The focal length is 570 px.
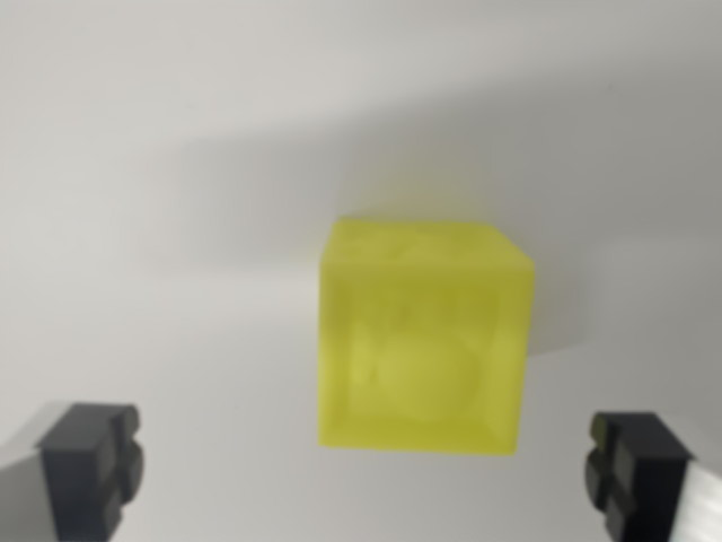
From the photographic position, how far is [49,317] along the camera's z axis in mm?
203

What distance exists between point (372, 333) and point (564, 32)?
4.32 inches

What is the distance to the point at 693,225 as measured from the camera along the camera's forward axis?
0.631 feet

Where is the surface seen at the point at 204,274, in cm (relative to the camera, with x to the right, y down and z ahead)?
(-5.7, 0.1, 19.8)

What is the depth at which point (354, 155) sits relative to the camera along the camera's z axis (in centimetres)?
18.6

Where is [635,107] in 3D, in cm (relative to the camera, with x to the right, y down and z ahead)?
(8.4, -5.2, 18.1)

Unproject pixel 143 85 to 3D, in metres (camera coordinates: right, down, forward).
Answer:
(-0.071, -0.059, 0.180)

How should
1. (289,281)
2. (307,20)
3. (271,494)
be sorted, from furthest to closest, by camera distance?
(271,494)
(289,281)
(307,20)

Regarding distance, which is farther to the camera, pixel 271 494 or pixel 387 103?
pixel 271 494

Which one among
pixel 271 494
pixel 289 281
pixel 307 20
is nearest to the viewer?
pixel 307 20

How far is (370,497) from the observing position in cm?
22.4

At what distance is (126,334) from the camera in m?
0.205

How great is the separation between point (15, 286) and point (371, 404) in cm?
13.5

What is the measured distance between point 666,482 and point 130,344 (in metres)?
0.176

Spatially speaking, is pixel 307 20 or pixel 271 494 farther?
pixel 271 494

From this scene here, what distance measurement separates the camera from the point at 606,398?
8.32 inches

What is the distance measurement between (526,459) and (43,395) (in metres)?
0.182

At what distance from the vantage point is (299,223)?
0.192 m

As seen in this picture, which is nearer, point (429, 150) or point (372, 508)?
point (429, 150)

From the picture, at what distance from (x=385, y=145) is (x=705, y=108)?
101mm

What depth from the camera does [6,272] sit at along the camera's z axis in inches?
7.80

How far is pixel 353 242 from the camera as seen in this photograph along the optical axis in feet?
0.548

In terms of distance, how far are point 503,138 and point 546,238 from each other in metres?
0.037
